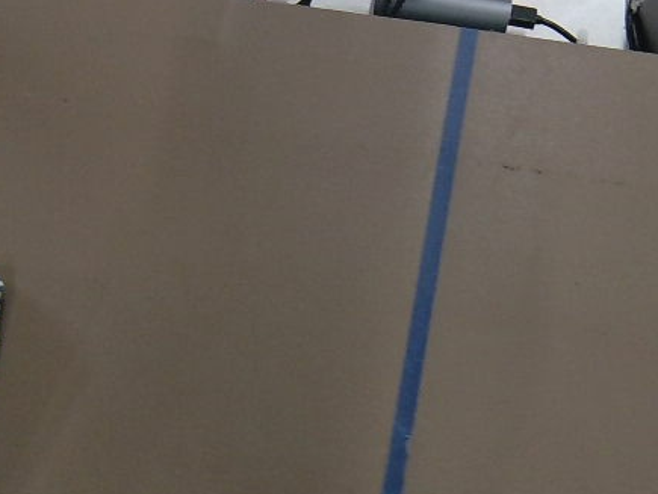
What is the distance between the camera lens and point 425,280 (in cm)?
36.3

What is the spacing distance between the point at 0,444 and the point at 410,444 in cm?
20.5

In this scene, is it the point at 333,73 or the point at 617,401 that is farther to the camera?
the point at 333,73

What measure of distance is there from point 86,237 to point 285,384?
13.2 centimetres

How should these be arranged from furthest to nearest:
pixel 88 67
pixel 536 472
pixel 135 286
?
pixel 88 67 → pixel 135 286 → pixel 536 472

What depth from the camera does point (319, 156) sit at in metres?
0.379

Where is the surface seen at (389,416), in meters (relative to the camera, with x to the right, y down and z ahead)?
(0.030, 0.084, 0.351)

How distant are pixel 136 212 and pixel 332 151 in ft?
0.360

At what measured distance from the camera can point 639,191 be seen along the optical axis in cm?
36.7

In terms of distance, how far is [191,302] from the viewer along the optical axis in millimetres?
366

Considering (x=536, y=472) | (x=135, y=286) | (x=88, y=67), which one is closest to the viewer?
(x=536, y=472)

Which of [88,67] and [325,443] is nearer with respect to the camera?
[325,443]

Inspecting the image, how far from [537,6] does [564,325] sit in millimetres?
258

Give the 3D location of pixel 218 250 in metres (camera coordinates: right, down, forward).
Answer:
(-0.058, 0.001, 0.371)

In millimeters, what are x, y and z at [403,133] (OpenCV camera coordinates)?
(41, -62, 379)

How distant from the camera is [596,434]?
345mm

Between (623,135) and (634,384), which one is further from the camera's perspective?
(623,135)

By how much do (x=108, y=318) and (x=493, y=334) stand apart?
199mm

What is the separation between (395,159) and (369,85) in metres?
0.046

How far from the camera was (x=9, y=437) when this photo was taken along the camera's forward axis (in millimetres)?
360

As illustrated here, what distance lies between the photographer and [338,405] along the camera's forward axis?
35.3 centimetres

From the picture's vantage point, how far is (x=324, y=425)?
0.352 meters

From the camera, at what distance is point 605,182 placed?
369 mm
